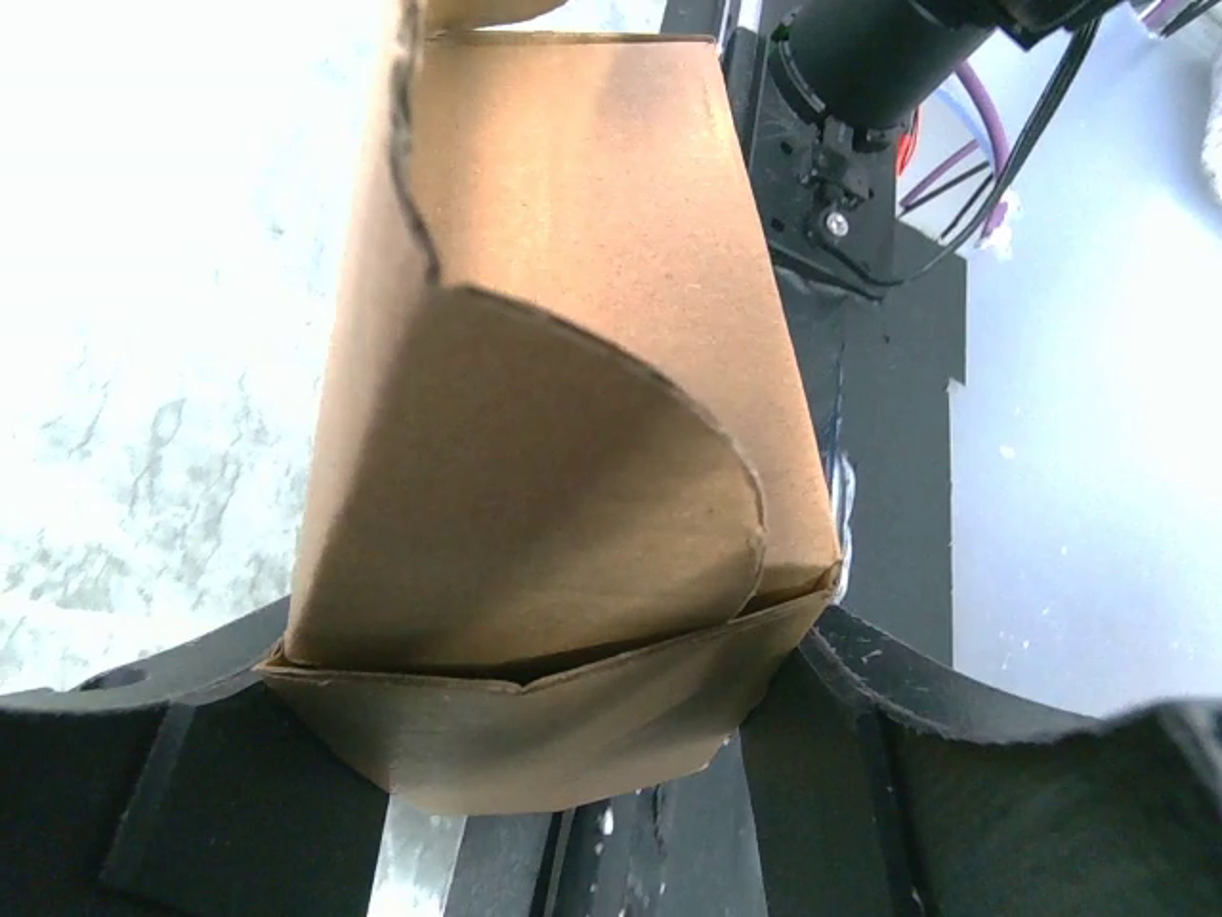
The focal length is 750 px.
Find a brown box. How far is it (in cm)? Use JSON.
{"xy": [566, 562], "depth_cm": 7.8}
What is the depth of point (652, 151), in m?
0.115
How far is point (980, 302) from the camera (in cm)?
32.1
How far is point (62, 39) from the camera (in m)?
0.203
